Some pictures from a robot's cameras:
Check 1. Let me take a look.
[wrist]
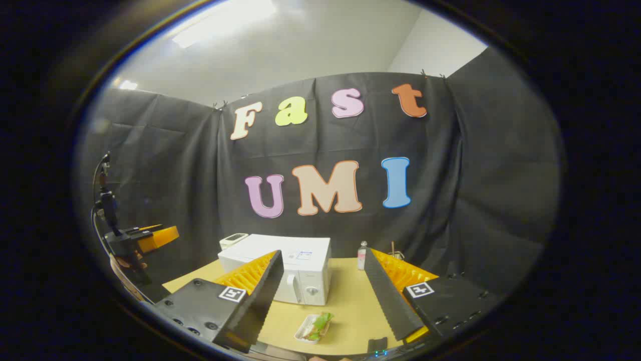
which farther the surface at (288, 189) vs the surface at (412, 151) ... surface at (288, 189)
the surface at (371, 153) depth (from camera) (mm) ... 825
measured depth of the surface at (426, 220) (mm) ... 772
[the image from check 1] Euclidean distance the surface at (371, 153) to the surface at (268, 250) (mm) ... 728
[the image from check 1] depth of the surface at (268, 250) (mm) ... 563
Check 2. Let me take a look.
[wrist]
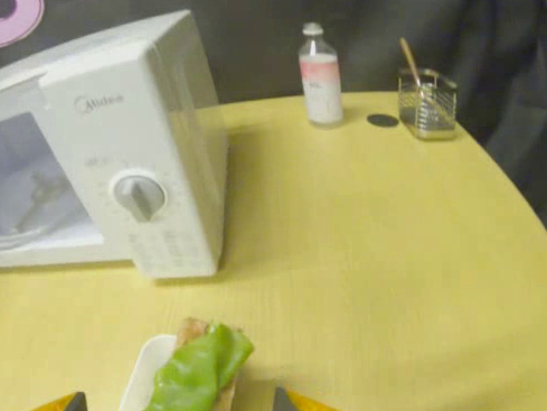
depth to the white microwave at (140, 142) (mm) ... 234
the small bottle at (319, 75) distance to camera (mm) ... 522
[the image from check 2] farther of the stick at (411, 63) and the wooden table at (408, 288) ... stick
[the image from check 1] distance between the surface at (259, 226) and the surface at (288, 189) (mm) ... 372
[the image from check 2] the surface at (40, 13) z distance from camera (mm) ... 505
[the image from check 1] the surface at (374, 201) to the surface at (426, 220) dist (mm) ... 352
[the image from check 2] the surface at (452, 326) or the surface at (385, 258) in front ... surface at (452, 326)
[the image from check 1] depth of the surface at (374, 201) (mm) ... 834
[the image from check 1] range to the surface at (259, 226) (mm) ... 985
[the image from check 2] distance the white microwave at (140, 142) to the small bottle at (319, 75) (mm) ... 376
